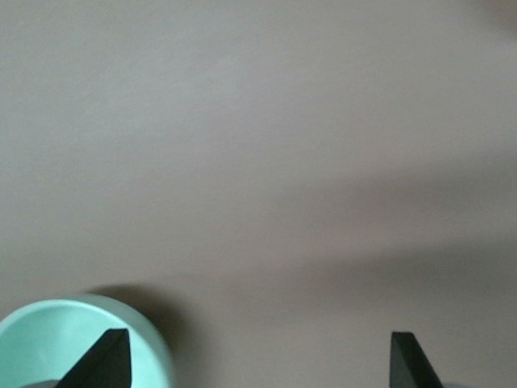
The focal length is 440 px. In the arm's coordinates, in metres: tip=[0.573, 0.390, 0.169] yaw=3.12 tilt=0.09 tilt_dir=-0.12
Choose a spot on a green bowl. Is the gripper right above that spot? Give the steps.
Green bowl: pixel (33, 347)
Where the gripper would land: (297, 235)
Error right in the image ≈ -0.199 m
Error up in the image ≈ -0.081 m
Image right, in the arm's axes = (cos(yaw), sin(yaw)) = (cos(3.12), sin(3.12)) = (-1.000, 0.022)
Image up, in the arm's axes = (-sin(yaw), cos(yaw)) = (-0.022, -1.000)
Move = error right × image right + error up × image up = -0.199 × (-1.000, 0.022) + (-0.081) × (-0.022, -1.000) = (0.201, 0.077) m
Target = tip + move = (0.573, 0.390) + (0.201, 0.077) = (0.774, 0.467) m
Distance to move = √(0.201² + 0.077²) = 0.215 m
Lined up (within 0.02 m)? 0.215 ≥ 0.02, so no
